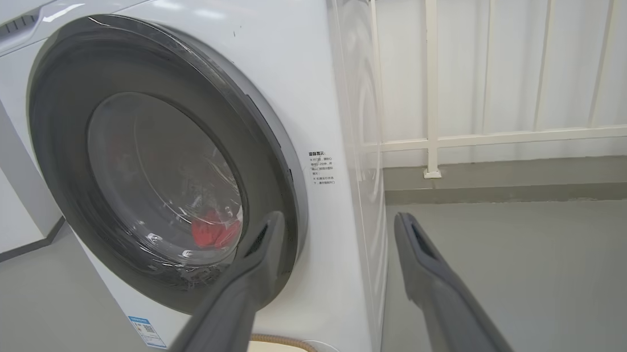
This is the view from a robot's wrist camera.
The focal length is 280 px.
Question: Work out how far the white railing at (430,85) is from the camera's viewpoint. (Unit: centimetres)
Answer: around 116.5 cm

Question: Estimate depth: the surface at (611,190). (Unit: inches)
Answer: around 37.3 in

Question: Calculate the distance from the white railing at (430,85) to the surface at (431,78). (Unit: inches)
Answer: around 1.0 in

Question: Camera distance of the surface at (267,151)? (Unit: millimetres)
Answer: around 329 mm

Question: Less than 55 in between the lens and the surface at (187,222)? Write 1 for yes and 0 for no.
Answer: 1

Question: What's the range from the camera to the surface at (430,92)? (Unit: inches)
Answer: around 46.5 in

